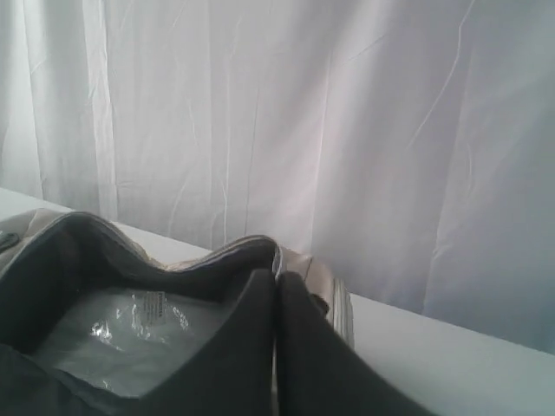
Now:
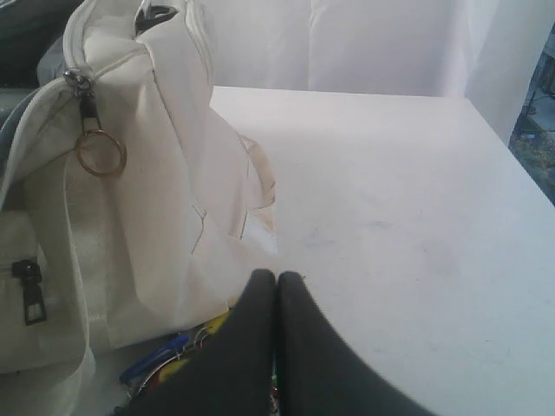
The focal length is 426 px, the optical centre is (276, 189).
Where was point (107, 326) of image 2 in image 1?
out of view
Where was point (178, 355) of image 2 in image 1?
out of view
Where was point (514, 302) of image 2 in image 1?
out of view
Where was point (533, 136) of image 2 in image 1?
out of view
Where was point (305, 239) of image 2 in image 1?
out of view
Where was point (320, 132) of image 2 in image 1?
[426, 376]
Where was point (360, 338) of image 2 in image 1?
out of view
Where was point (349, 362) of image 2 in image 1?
on the gripper
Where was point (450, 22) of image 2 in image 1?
out of view
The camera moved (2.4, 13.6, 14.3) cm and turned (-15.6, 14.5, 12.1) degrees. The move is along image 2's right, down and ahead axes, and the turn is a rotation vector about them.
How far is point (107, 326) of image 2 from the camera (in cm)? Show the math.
Same point in image 1: out of view, so can't triangulate
Depth by eye ≈ 25.0 cm
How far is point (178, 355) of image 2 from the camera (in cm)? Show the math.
Same point in image 1: out of view, so can't triangulate
Depth by eye ≈ 27.5 cm
